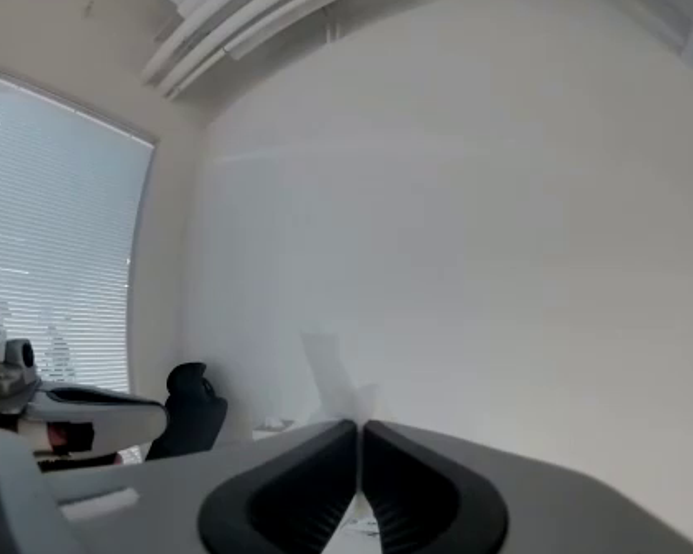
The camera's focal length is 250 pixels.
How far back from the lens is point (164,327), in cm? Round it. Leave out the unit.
116
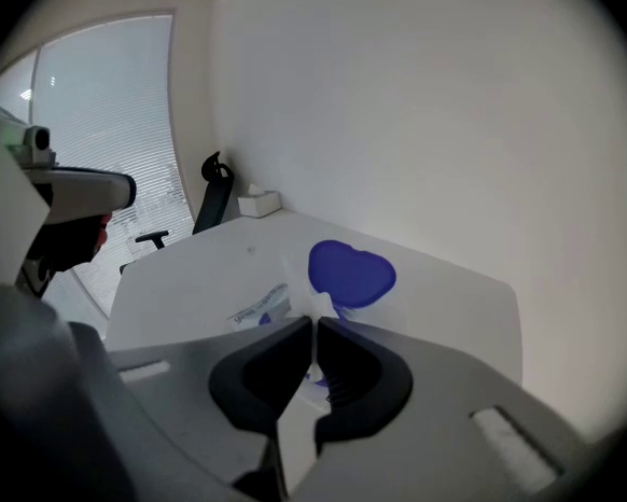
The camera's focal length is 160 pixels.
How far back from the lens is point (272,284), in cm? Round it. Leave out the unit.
27
